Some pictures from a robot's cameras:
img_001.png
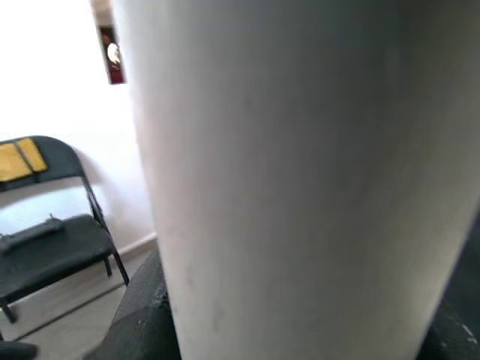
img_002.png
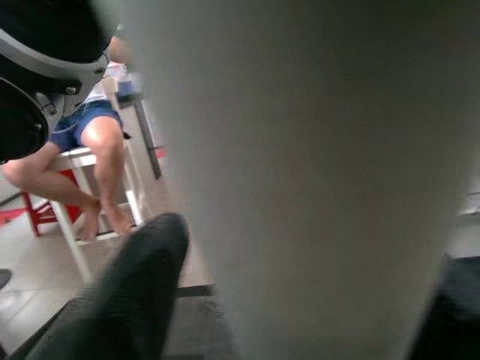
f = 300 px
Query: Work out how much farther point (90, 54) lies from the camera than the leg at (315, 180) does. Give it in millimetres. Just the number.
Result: 130
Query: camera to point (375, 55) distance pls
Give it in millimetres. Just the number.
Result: 38
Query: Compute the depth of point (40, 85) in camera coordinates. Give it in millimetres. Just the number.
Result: 162
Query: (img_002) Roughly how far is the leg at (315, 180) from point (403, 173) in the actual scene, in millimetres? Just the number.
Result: 12
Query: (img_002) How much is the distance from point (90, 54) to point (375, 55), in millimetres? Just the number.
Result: 182
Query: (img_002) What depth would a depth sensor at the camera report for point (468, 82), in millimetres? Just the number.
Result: 39
